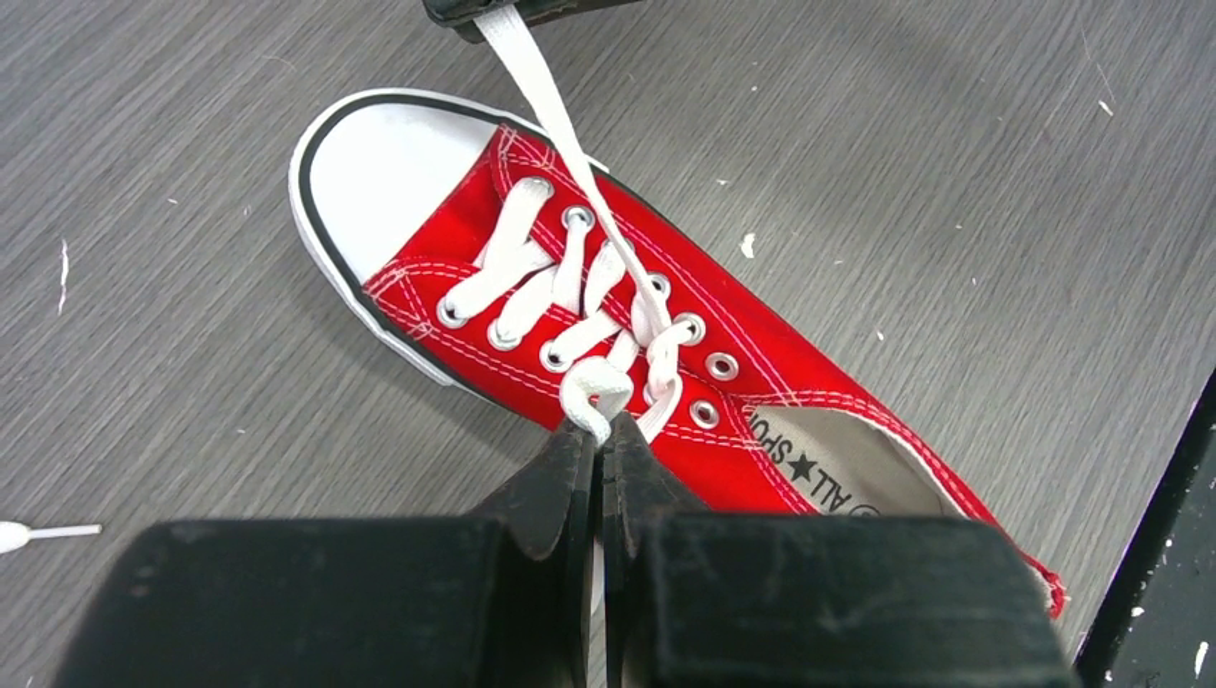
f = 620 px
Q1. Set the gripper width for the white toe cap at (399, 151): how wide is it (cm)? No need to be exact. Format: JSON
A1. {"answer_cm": 5}

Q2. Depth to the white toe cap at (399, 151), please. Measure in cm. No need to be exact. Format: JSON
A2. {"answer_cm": 18}

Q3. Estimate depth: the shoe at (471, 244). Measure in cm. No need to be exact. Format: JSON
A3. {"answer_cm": 19}

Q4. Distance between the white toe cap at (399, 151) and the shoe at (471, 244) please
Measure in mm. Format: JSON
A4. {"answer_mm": 35}

